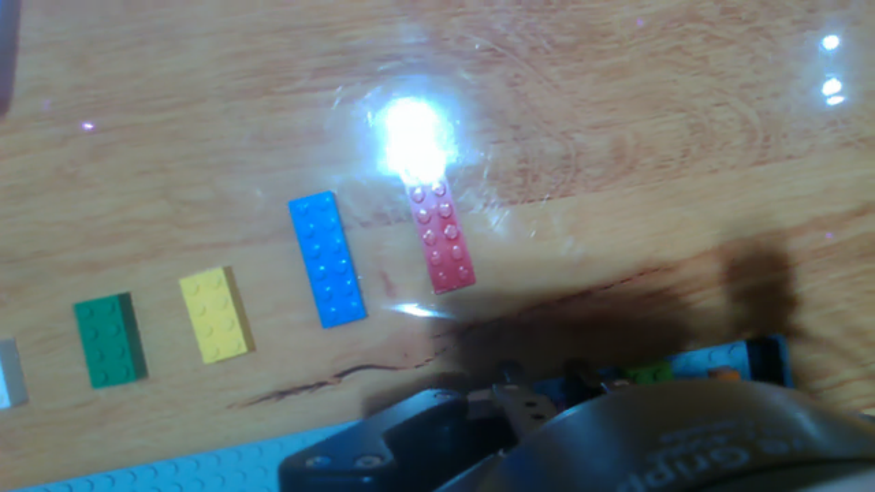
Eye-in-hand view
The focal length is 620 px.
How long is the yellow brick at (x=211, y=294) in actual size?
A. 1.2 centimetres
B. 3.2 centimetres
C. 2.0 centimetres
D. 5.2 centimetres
B

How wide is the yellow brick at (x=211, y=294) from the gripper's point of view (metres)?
0.018 metres

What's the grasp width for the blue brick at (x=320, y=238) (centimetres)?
1.6 centimetres

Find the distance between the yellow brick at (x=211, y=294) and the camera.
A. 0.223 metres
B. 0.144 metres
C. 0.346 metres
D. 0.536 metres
A

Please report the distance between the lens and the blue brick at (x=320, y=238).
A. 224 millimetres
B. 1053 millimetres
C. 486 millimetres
A

